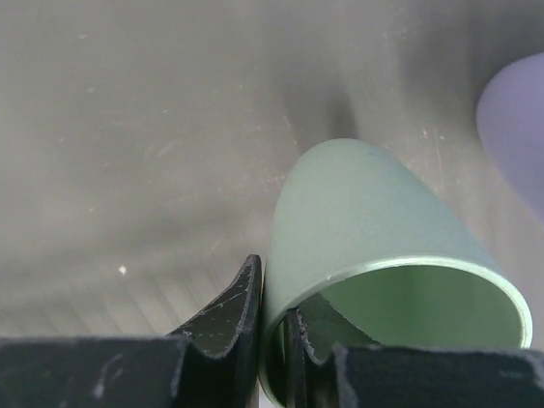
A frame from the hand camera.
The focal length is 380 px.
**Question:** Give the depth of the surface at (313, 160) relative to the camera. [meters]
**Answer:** 0.158 meters or so.

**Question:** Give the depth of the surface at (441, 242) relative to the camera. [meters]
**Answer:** 0.093 meters or so.

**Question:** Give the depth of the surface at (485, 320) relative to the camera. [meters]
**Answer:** 0.117 meters or so.

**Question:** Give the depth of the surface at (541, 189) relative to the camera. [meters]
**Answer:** 0.129 meters or so.

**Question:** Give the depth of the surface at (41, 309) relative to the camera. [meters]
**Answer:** 0.304 meters or so.

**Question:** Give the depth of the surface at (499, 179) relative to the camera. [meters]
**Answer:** 0.225 meters or so.

